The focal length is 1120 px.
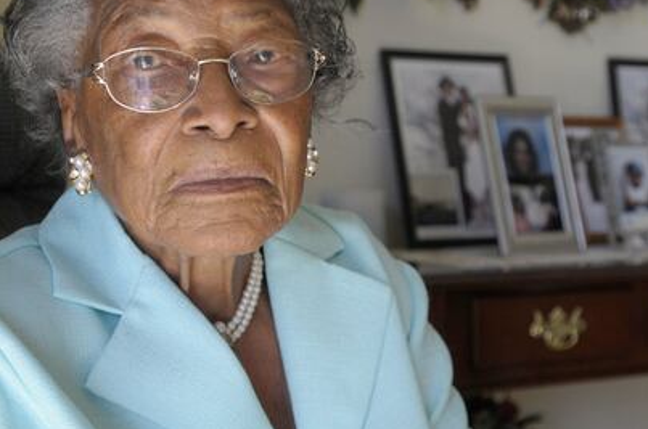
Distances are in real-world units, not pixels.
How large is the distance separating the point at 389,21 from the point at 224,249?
125 centimetres

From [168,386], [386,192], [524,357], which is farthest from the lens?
[386,192]

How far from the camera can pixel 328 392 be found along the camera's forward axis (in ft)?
3.98

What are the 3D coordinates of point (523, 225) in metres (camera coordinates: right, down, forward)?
(0.38, 0.02, 2.15)

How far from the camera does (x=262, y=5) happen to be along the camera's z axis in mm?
1175

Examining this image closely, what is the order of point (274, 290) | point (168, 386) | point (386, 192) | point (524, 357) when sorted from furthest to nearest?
point (386, 192), point (524, 357), point (274, 290), point (168, 386)

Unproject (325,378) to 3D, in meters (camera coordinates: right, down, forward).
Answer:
(0.00, 0.18, 1.23)

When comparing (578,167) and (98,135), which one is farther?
(578,167)

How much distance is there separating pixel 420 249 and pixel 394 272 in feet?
2.56

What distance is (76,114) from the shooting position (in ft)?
4.01

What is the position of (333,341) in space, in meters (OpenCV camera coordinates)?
(0.01, 0.14, 1.26)

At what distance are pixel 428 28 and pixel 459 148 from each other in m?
0.27

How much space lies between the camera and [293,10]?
1.24 meters

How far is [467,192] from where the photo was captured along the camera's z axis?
223 cm

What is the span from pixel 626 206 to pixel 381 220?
1.91ft

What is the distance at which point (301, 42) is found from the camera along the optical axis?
1.21 meters

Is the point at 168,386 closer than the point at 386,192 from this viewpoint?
Yes

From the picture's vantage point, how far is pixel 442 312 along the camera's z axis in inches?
70.9

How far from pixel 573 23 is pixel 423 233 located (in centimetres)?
64

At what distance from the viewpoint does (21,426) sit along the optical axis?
98 cm

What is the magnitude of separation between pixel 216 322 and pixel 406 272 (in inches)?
11.2

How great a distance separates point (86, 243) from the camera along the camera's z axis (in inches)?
46.0

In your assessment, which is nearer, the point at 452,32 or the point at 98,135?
the point at 98,135
